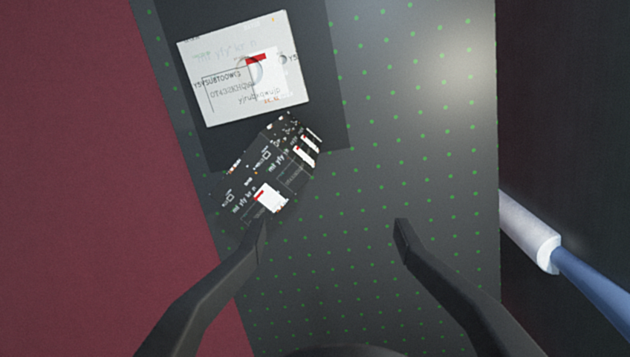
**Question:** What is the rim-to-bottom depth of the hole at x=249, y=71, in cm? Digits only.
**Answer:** 1.2

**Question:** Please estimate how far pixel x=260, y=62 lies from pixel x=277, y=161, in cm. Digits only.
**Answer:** 22.9

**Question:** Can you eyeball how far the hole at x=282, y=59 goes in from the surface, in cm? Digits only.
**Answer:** 0.9

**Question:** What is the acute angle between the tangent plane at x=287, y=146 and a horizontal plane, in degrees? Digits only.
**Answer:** 90

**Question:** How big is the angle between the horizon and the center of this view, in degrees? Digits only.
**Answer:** 70

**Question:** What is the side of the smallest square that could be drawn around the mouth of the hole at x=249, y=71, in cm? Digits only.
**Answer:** 4.9

